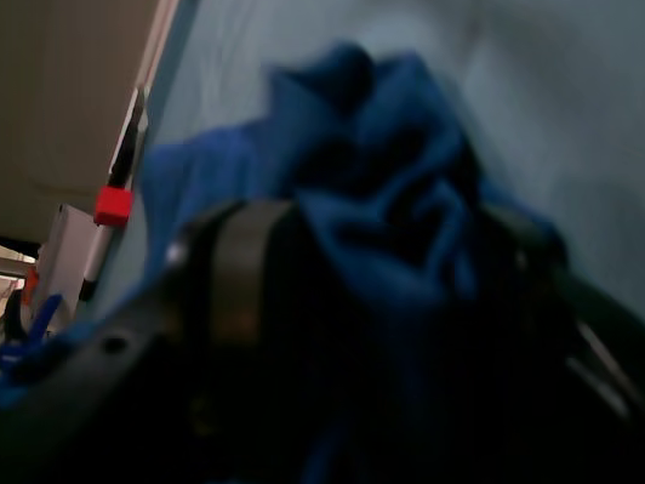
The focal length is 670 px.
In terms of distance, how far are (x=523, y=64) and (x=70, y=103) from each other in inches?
27.82

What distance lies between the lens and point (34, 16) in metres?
0.73

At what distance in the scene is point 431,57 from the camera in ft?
0.70

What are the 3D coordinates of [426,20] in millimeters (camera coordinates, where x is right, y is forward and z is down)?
(35, 221, -73)

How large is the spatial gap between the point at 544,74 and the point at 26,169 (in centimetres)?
77.4

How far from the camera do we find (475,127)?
0.18 m

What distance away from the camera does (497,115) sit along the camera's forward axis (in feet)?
0.58

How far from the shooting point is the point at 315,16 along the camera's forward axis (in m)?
0.31

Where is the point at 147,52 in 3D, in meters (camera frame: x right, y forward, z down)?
(-0.185, 0.744, -0.202)

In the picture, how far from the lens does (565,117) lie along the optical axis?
0.506ft

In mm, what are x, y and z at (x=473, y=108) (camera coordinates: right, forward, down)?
(43, 187, -38)

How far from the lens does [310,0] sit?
1.043ft

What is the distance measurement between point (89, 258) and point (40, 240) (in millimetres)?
106

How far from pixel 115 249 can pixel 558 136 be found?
0.60 m

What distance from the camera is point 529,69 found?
17.0cm

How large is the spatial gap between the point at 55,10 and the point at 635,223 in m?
0.73

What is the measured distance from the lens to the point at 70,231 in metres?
0.85
